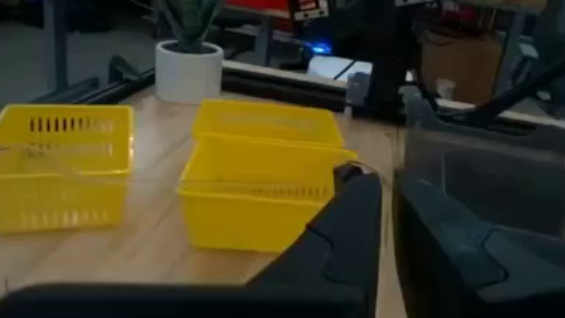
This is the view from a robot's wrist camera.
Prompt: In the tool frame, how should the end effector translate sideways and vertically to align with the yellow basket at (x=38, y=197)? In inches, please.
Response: left by 9.8in, down by 5.2in

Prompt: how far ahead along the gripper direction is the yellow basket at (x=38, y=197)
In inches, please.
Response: 8.8in

